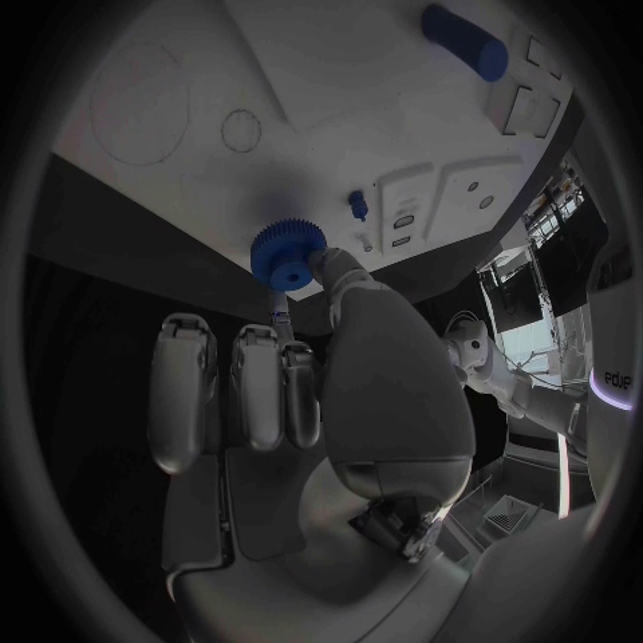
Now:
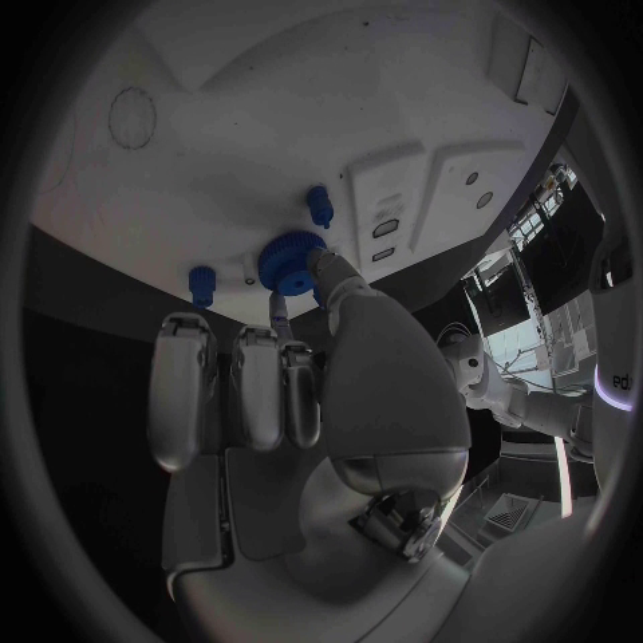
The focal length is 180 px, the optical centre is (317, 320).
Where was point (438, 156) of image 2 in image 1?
[445, 171]
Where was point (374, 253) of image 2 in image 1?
[394, 240]
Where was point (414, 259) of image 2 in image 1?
[427, 247]
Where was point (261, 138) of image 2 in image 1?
[326, 158]
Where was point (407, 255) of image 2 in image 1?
[421, 243]
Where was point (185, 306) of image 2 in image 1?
[239, 272]
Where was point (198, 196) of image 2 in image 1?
[276, 190]
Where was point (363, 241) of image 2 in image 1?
[386, 230]
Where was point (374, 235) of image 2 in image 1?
[395, 226]
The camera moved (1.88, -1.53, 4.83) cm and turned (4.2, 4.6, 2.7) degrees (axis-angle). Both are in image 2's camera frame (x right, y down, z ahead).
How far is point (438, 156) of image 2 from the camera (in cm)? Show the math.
Match in image 1: (445, 171)
Lens distortion: too large to triangulate
Estimated depth ≈ 8.6 cm
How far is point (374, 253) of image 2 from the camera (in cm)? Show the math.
Match in image 1: (394, 240)
Lens distortion: too large to triangulate
Estimated depth ≈ 16.8 cm
